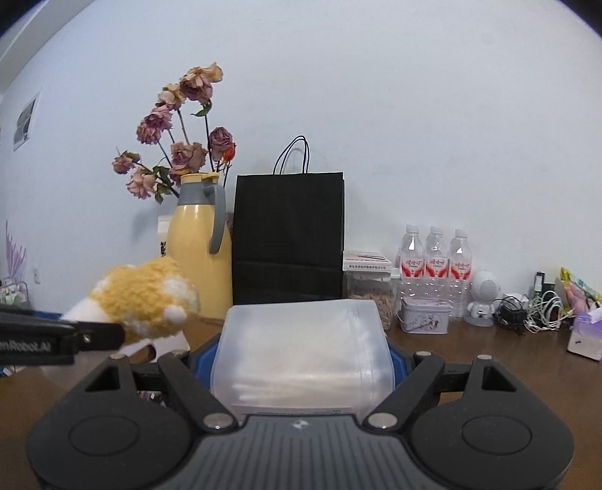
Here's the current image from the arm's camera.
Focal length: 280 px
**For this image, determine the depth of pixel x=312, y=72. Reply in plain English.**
From the viewpoint of this photo, pixel x=312, y=72 is 62.9 centimeters away.

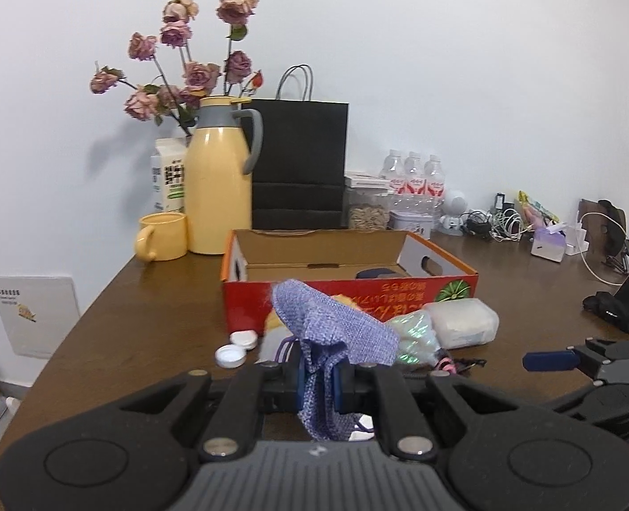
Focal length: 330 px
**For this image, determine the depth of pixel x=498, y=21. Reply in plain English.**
From the viewpoint of this photo, pixel x=498, y=21 is 77.9 centimeters away.

